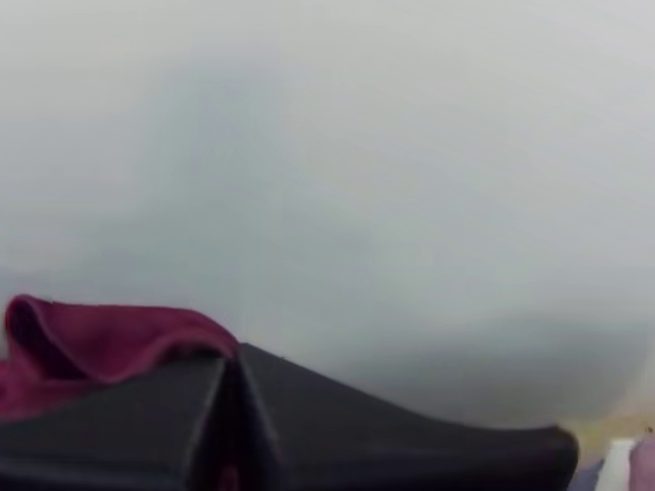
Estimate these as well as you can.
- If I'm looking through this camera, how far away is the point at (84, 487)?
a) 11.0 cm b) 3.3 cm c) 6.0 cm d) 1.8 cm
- b
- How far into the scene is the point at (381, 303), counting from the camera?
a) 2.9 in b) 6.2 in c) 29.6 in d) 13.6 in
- d
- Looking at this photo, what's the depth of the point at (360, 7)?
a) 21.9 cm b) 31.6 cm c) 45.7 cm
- a
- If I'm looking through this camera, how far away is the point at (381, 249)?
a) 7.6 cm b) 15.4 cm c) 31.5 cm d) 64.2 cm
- c
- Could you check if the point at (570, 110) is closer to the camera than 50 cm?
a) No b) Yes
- b
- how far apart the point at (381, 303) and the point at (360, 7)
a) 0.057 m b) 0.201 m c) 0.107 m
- b
